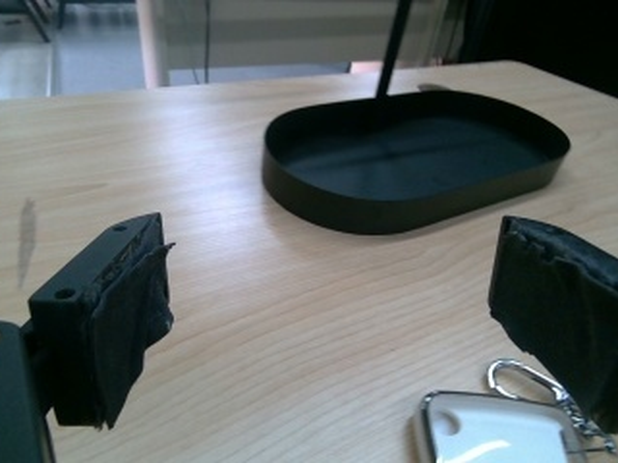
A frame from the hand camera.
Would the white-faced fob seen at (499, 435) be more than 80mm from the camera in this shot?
yes
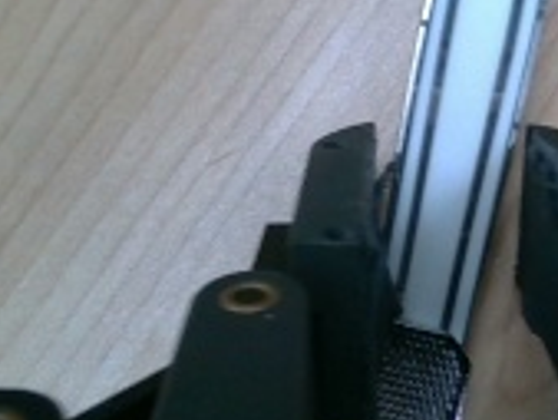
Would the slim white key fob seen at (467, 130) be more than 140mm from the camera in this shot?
no
